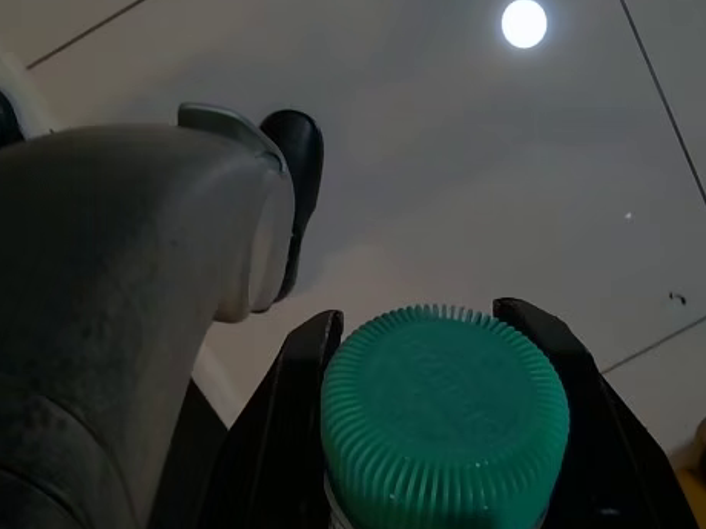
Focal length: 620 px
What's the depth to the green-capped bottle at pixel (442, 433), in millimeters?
~66 millimeters
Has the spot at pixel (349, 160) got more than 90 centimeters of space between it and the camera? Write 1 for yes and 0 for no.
0
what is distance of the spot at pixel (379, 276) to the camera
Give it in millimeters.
~643 millimeters
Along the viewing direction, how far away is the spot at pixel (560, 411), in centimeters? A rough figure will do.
~7 centimeters
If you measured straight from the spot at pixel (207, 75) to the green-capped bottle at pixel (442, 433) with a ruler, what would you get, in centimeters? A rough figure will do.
~58 centimeters
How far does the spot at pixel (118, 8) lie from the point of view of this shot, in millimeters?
~570 millimeters
